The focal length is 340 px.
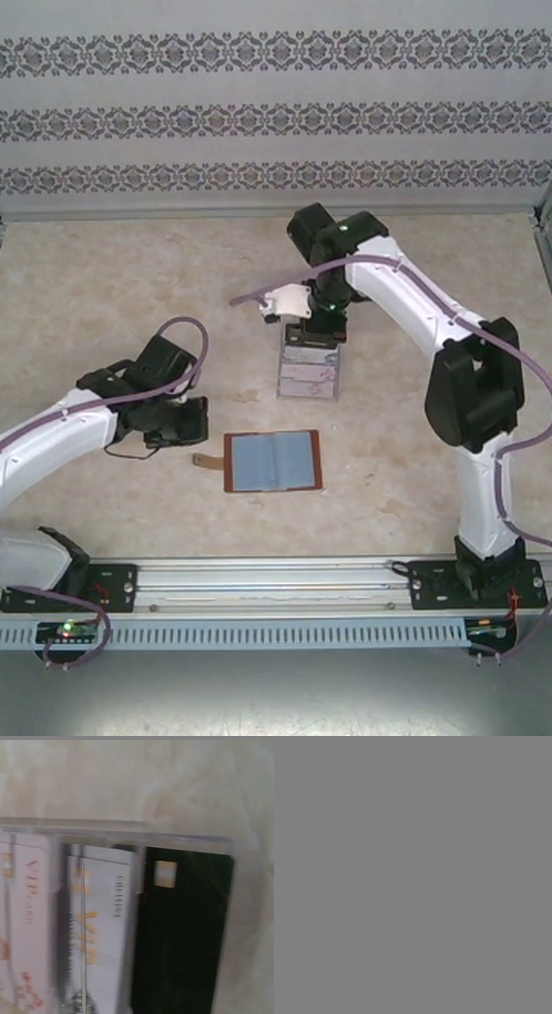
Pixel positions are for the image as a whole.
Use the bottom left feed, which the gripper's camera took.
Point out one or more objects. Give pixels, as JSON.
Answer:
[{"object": "clear tray", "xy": [101, 825]}]

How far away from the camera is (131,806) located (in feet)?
0.62

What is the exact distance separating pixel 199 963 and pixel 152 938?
0.075 ft

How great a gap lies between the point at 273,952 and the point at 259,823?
0.267 feet

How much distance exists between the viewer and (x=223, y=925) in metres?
0.14

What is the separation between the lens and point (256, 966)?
22.5cm

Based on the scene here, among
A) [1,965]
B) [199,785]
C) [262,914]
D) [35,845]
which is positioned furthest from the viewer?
[262,914]

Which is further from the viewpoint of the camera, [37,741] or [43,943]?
[37,741]

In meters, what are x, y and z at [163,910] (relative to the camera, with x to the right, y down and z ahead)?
(0.011, 0.015, 0.152)

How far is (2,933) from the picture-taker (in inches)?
6.57

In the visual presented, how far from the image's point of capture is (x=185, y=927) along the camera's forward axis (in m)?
0.15

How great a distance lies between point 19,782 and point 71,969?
0.10 meters

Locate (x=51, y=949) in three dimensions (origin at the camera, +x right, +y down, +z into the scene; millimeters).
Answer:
(-39, 33, 150)

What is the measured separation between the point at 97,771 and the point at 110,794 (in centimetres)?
1.3

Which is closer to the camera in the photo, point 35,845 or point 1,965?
point 35,845

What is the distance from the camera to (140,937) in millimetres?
158

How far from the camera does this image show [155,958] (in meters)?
0.16

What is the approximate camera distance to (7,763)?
6.84 inches
